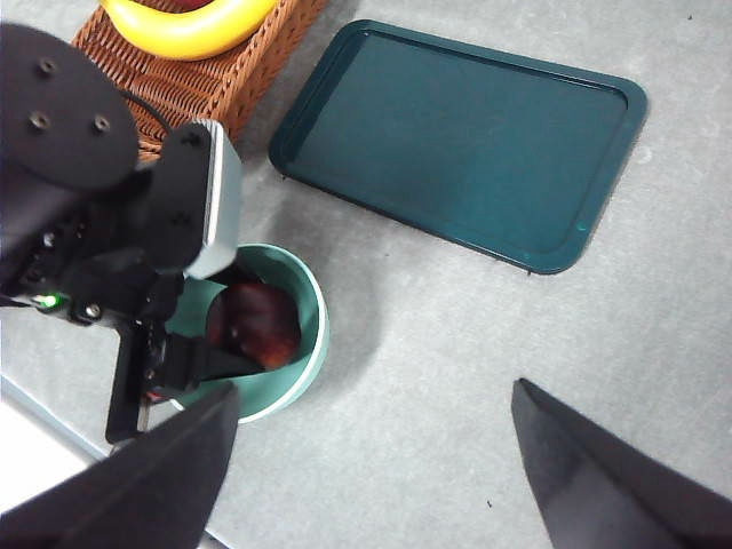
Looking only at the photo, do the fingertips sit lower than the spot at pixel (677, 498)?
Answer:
No.
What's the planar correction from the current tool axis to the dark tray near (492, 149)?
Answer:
To face the dark tray near (492, 149) head-on, the hand should translate 0.089 m right and 0.018 m up.
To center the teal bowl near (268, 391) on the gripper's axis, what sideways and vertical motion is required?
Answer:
The alignment correction needed for the teal bowl near (268, 391) in the tool frame is 0.073 m left and 0.130 m down.
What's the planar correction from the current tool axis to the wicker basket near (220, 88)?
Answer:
To face the wicker basket near (220, 88) head-on, the hand should translate 0.119 m left and 0.060 m up.
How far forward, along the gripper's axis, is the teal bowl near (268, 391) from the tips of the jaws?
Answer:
The remaining forward travel before the fingers are even with the teal bowl near (268, 391) is 0.193 m.
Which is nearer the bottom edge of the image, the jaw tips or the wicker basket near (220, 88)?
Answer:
The jaw tips are closer to the bottom edge than the wicker basket near (220, 88).
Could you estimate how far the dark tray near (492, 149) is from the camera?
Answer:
The estimated depth of the dark tray near (492, 149) from the camera is 0.393 m.
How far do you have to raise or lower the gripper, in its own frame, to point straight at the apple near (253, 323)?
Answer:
In the gripper frame, the vertical correction needed to align with the apple near (253, 323) is 0.074 m down.
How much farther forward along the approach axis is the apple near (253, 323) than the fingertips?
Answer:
The gripper's remaining advance to be level with the apple near (253, 323) is 0.186 m.
